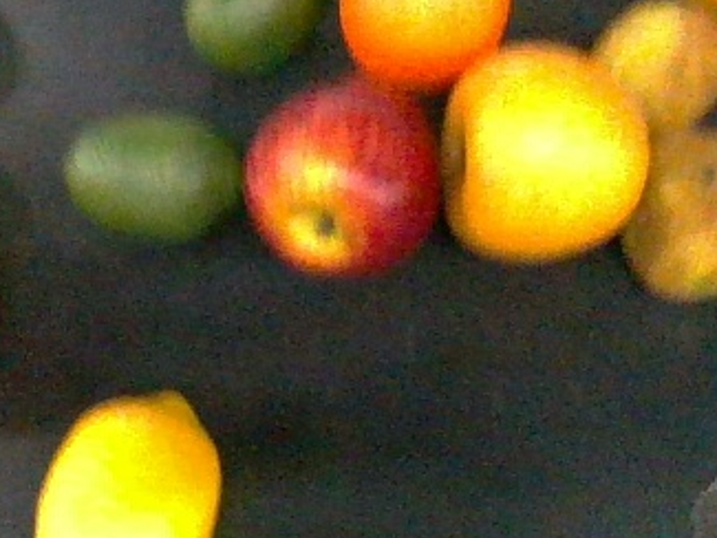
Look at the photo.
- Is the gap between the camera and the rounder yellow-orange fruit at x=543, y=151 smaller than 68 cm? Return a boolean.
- true
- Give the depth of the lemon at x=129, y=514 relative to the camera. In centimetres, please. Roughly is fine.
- approx. 29 cm
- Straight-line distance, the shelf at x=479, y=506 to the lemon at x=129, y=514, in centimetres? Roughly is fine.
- approx. 14 cm
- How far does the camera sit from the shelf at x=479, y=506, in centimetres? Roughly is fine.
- approx. 35 cm
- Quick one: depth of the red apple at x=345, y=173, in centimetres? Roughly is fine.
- approx. 35 cm
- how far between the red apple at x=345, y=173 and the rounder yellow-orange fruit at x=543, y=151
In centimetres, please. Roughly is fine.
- approx. 8 cm
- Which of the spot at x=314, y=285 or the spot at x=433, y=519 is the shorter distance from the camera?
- the spot at x=433, y=519
